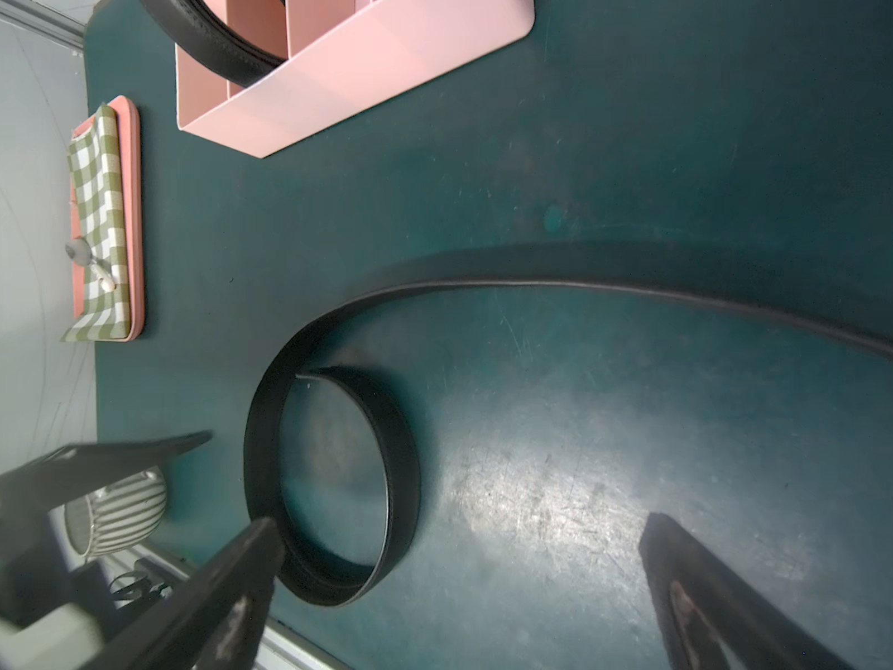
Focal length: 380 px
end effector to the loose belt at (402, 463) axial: 13.7 centimeters
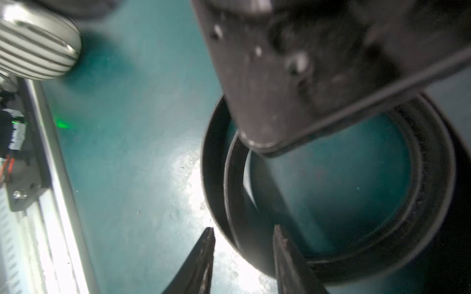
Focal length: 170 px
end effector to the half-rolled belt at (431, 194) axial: 2.1 centimeters
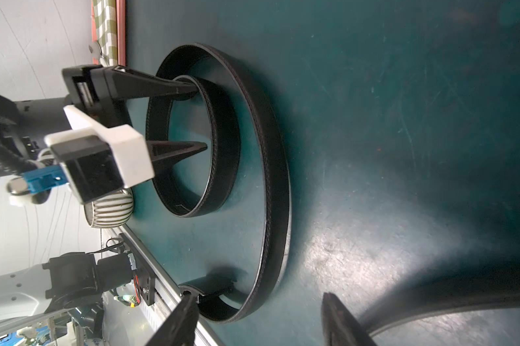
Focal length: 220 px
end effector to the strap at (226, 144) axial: 16.0 centimeters
